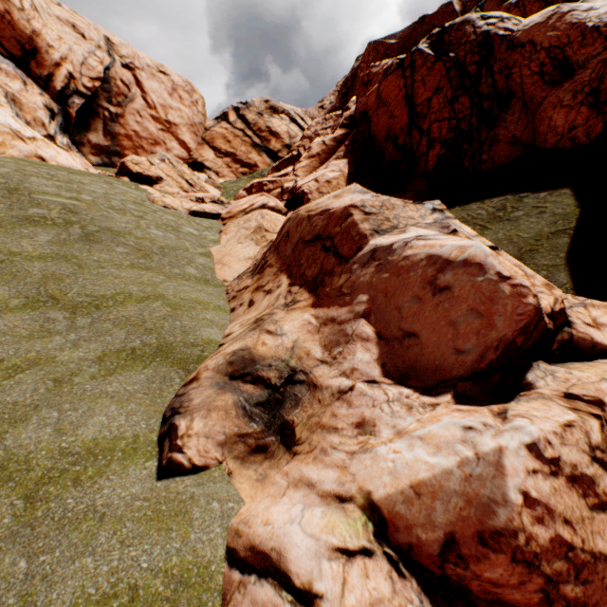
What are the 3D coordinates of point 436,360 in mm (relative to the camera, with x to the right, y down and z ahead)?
(3171, 1366, 7223)

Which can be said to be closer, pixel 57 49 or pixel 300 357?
pixel 300 357

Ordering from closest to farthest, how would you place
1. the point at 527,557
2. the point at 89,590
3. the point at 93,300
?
the point at 527,557
the point at 89,590
the point at 93,300

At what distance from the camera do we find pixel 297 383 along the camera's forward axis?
8.17m

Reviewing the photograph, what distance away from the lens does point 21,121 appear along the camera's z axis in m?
25.6

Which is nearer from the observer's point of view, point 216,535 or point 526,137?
point 216,535

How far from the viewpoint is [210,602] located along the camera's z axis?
16.6 feet

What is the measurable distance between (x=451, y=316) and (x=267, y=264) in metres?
8.36

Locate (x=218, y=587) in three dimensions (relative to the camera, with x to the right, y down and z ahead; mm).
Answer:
(-1472, 4925, 5262)

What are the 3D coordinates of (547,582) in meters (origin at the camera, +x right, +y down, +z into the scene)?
(3.66, 4.19, 4.55)

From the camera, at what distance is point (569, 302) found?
10.3 m

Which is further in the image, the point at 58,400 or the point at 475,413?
the point at 58,400

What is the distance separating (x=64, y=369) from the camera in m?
8.41

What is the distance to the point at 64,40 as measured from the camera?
1185 inches

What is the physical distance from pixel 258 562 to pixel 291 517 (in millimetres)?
843

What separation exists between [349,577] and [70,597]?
4.37 meters

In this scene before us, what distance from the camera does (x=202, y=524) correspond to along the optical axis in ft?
19.5

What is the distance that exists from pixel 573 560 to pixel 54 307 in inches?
560

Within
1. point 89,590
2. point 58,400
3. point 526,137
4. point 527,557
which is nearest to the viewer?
point 527,557

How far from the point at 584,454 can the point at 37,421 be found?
11.2 m

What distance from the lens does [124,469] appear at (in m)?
6.50

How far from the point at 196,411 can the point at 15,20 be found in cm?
4037

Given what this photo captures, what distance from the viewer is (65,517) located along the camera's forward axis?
558 cm
